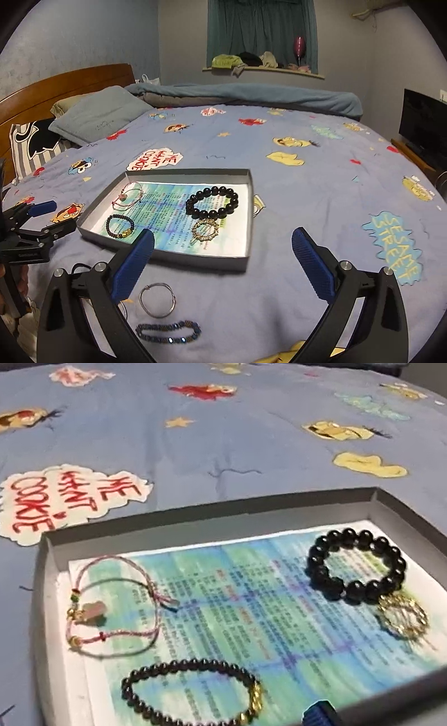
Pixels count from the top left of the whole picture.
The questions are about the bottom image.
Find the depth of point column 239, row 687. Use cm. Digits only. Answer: 22.2
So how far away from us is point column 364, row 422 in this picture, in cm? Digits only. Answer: 70.2
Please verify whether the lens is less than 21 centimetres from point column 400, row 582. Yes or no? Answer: No
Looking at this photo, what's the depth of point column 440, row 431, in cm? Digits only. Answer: 73.7
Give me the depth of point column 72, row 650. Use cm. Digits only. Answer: 23.4
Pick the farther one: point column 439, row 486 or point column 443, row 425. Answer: point column 443, row 425
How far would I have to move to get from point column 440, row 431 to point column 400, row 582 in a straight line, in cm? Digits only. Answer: 57.8
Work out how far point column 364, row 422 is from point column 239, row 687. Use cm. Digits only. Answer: 61.0
